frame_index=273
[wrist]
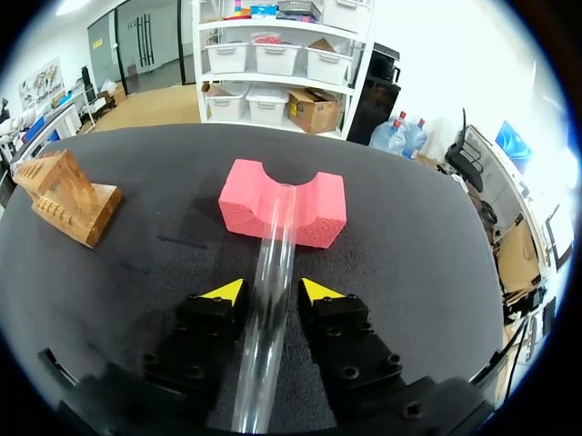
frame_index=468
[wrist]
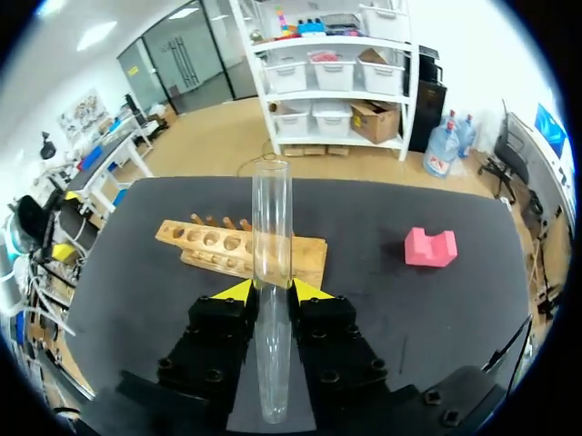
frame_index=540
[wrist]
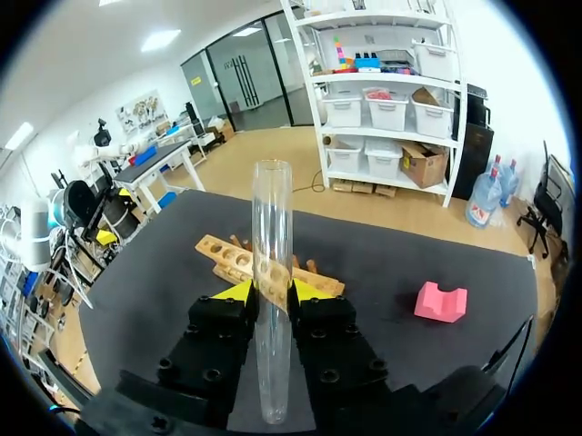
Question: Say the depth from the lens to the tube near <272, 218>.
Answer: Roughly 104 mm

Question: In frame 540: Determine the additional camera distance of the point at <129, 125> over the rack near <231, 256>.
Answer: Roughly 3083 mm

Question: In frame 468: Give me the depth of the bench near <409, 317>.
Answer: Roughly 189 mm

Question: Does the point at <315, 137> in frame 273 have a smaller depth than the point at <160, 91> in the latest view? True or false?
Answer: True

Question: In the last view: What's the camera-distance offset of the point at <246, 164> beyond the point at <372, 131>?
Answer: Roughly 1481 mm

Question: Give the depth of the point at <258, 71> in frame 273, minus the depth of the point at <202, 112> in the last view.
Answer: -3283 mm

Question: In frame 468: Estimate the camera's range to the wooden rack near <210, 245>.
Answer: Roughly 230 mm

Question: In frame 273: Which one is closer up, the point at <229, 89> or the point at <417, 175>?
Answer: The point at <417, 175>

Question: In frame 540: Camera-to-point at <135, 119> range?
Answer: Roughly 3432 mm

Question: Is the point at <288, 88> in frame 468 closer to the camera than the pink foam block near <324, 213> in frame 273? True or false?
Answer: False

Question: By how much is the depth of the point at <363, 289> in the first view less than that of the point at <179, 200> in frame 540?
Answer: 514 mm

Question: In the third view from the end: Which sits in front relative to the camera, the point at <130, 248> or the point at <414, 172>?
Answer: The point at <130, 248>

